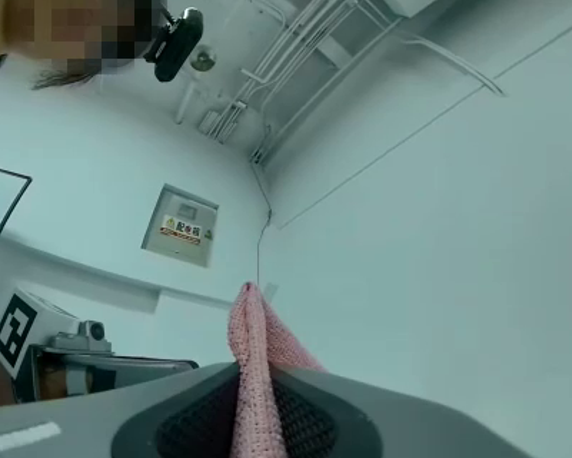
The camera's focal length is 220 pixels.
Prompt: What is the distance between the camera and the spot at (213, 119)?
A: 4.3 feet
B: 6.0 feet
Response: B

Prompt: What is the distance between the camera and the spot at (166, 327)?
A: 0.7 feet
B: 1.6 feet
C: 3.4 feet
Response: C

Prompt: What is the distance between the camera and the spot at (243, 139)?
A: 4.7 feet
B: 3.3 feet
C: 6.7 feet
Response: C

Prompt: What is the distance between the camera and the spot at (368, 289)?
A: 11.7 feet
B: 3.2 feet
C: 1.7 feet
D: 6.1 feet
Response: B

